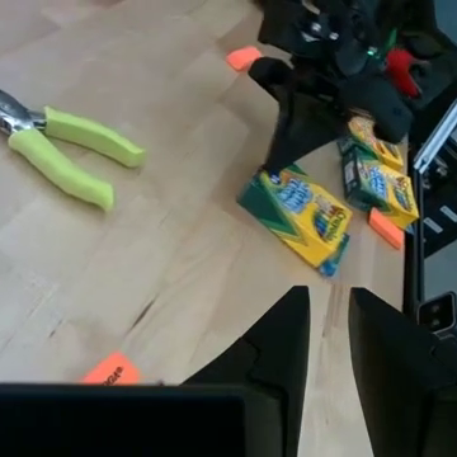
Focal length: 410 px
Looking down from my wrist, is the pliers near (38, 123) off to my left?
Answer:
Yes.
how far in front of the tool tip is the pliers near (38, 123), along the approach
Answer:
Roughly 193 millimeters.
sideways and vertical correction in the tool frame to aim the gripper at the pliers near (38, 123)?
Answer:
Left by 183 millimeters, then up by 30 millimeters.
